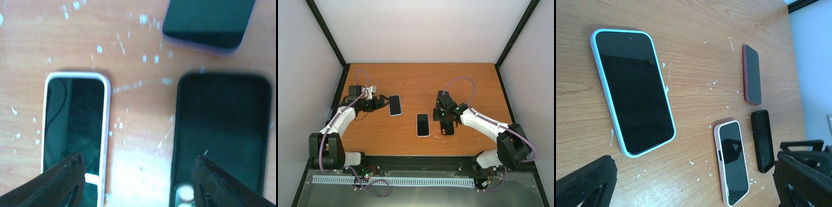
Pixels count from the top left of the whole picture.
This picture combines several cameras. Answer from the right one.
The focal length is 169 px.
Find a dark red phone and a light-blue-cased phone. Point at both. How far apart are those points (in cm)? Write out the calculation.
Dark red phone: at (752, 74), depth ≈ 42.1 cm
Light-blue-cased phone: at (634, 90), depth ≈ 20.6 cm
Gap across the image ≈ 22.8 cm
Depth gap = 42.1 - 20.6 = 21.5 cm
Straight-line distance = sqrt(gap across the image^2 + depth gap^2) = sqrt(22.8^2 + 21.5^2) = 31.3 cm
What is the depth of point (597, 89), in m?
0.187
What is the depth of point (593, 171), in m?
0.075
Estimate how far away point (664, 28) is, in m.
0.259
